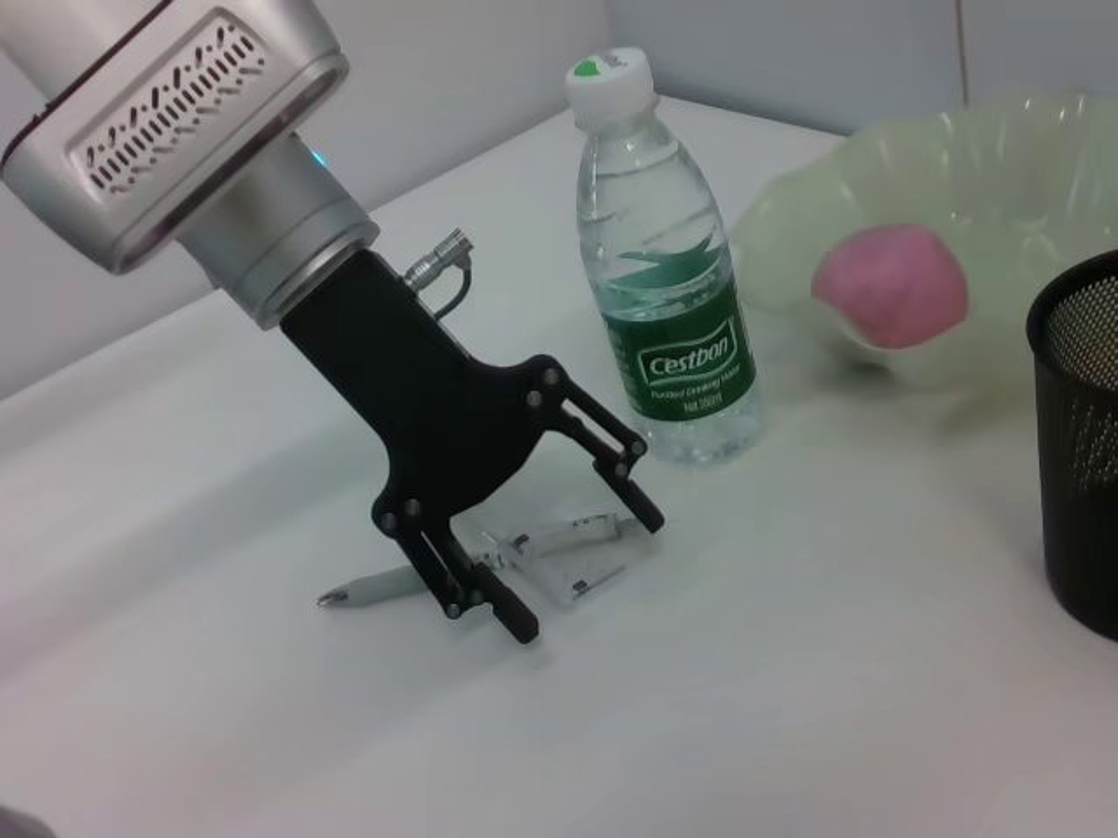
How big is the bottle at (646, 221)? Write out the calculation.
True size: about 18.1 cm
Edges: (601, 54), (712, 462)
Size in the image = sqrt((712 - 601)^2 + (462 - 54)^2) = 423 px
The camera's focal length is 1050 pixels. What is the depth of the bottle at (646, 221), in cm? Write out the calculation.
Depth = focal length * true size / size in the image = 1050 * 18.1 / 423 = 44.9 cm
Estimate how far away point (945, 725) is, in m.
0.34
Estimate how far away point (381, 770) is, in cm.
39.3
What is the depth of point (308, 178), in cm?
35.2
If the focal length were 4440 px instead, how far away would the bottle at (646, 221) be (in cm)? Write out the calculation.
Depth = focal length * true size / size in the image = 4440 * 18.1 / 423 = 190.0 cm
